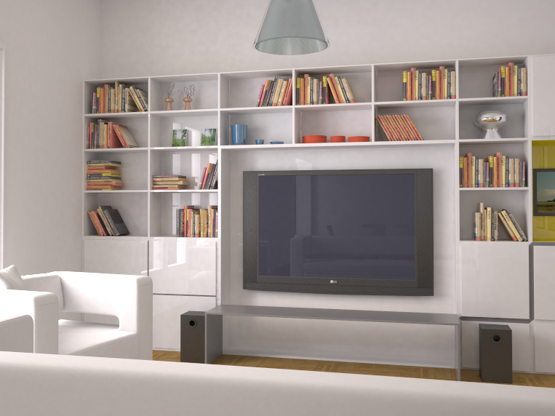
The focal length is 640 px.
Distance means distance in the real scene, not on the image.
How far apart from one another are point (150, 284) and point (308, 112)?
2.35 m

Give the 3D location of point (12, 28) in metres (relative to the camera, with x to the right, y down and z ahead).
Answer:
(-2.06, -1.39, 4.88)

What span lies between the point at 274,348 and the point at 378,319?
1259mm

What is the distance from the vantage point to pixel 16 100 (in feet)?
16.2

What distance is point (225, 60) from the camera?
6.04m

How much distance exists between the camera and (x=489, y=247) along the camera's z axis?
5173 millimetres

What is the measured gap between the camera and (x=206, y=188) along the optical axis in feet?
18.9

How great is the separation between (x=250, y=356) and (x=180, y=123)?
2.24 meters

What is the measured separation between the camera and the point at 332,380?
166cm

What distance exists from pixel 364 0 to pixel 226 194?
6.99ft

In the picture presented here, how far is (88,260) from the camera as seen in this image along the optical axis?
593cm

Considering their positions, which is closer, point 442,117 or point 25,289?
point 25,289

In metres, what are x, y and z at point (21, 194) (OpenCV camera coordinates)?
(-2.03, -0.11, 5.02)

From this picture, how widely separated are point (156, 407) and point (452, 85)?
4250 millimetres

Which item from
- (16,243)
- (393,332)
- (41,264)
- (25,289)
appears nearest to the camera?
(25,289)

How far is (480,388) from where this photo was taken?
160 cm

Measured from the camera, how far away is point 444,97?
532 cm

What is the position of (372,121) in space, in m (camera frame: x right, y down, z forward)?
(0.79, -0.72, 5.38)

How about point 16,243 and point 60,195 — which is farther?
point 60,195

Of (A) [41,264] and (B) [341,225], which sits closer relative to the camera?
(A) [41,264]

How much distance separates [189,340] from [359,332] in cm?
149

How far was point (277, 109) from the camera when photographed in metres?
5.62

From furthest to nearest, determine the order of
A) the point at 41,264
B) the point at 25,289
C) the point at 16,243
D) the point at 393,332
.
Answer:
the point at 393,332 → the point at 41,264 → the point at 16,243 → the point at 25,289
